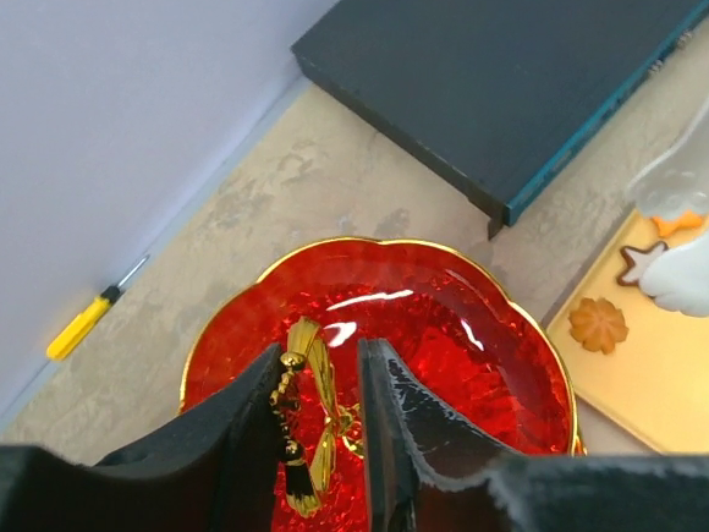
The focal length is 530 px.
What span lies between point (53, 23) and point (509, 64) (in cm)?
37.5

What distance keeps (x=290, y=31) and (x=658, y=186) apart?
41.3 centimetres

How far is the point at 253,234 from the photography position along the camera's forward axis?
1.732ft

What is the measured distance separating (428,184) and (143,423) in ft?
1.146

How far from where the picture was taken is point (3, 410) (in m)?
0.538

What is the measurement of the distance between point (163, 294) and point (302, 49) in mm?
286

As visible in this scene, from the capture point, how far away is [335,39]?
527mm

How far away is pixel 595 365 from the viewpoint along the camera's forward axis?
40.9 cm

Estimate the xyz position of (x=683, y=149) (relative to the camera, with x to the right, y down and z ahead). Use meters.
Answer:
(0.163, -0.058, 0.257)

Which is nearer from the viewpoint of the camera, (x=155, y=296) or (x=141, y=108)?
(x=141, y=108)

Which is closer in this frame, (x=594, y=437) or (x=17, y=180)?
(x=594, y=437)

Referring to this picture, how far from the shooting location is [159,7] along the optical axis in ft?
1.443

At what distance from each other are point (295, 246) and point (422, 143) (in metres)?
0.155

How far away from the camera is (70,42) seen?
405mm

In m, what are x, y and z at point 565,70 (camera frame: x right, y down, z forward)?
(0.185, -0.171, 0.455)

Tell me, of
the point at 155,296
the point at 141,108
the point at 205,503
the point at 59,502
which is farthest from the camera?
the point at 155,296

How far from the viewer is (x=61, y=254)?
503 millimetres

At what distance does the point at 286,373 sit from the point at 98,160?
42.7 centimetres

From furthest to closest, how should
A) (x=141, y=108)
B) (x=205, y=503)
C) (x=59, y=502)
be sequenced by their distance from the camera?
(x=141, y=108) > (x=205, y=503) > (x=59, y=502)

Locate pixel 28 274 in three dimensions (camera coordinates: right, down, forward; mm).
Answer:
(-305, 8, 490)

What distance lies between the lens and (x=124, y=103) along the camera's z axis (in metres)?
0.467

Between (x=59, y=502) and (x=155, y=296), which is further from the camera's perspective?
(x=155, y=296)

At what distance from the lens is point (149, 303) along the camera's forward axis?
532 mm
